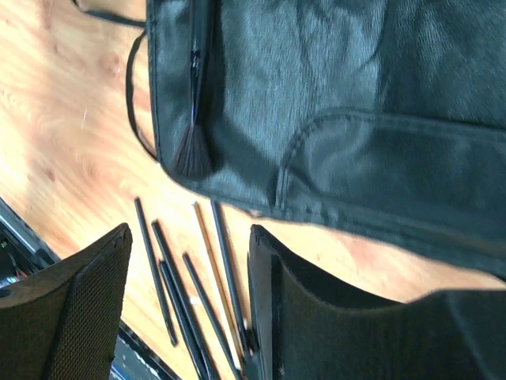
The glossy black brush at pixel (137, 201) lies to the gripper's left.
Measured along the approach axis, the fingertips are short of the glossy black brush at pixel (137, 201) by 4.3 inches.
